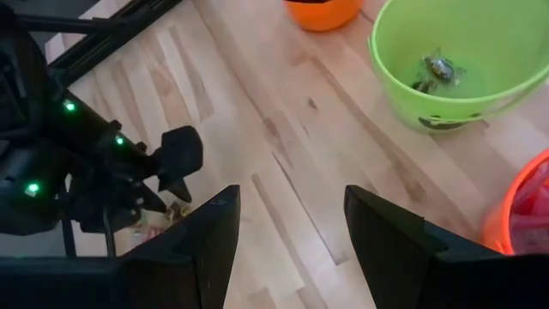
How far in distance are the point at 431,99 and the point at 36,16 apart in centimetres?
64.5

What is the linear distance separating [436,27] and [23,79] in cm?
40.3

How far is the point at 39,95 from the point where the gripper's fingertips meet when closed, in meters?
0.237

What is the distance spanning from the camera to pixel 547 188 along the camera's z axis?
262mm

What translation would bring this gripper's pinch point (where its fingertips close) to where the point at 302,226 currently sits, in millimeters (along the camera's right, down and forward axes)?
(26, 71, 241)

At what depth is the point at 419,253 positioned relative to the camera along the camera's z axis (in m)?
0.064

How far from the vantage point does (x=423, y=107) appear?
0.247 meters

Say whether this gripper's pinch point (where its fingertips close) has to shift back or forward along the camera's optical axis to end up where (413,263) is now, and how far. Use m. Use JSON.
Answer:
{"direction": "back", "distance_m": 0.043}

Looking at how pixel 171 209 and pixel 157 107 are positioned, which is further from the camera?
pixel 157 107

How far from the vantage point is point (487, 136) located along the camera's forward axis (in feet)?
1.025

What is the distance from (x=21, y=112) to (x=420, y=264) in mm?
278

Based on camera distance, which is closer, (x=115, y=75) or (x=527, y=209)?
(x=527, y=209)

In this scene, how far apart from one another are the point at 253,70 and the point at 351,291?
0.341 meters

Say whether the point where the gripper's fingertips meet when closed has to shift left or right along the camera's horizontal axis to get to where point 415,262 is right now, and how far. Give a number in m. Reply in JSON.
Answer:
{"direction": "right", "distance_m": 0.023}

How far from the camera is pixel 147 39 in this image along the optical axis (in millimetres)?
566

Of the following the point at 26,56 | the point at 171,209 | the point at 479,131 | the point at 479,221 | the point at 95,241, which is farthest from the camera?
the point at 95,241

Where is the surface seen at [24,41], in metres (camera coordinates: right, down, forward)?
(-0.198, -0.090, 0.221)

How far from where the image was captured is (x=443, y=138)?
0.327m

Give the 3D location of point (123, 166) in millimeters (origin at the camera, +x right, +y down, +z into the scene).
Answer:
(-161, 13, 299)

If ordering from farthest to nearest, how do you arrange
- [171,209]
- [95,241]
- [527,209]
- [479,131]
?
[95,241]
[171,209]
[479,131]
[527,209]

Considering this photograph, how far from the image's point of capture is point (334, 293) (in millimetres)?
316

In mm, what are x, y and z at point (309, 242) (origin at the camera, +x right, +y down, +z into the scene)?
(44, 108, 342)

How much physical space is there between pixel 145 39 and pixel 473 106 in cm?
57.9

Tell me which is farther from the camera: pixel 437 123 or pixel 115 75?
pixel 115 75

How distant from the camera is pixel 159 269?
1.66 inches

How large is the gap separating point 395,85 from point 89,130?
293 mm

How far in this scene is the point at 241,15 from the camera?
1.629 feet
